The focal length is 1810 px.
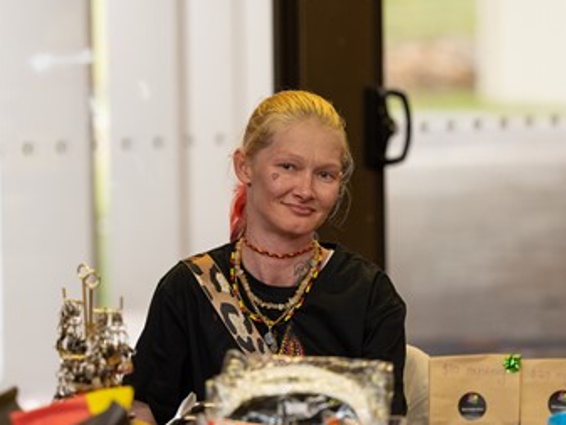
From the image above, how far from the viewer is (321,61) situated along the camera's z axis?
16.6 feet

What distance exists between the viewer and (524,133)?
763 centimetres

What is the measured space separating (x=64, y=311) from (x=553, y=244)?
574cm

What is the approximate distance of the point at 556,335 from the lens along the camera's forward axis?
776cm

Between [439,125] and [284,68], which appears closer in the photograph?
[284,68]

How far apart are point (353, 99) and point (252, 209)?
204 centimetres

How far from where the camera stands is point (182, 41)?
16.6ft

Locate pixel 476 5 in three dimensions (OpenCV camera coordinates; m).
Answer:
(0.83, -0.89, 7.77)

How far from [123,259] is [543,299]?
3.46 meters

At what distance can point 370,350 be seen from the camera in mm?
3039

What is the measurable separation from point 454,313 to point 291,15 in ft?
8.58

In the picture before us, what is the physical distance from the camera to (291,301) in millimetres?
3002

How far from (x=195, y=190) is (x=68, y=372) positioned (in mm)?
2492

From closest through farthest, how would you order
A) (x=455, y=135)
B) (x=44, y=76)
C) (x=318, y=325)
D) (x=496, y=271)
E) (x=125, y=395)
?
(x=125, y=395)
(x=318, y=325)
(x=44, y=76)
(x=455, y=135)
(x=496, y=271)

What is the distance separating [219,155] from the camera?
511 centimetres

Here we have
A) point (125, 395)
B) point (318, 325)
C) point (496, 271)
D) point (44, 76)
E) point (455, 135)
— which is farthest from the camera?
point (496, 271)

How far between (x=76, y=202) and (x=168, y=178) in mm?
280

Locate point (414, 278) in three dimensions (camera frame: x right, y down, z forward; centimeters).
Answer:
(53, 26, 728)

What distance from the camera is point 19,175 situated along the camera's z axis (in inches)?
190

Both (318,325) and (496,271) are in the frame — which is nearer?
(318,325)

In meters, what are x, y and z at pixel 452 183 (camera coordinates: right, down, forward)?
(0.67, -0.11, 7.08)

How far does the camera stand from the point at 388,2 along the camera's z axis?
20.5ft

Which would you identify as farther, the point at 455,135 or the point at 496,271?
the point at 496,271
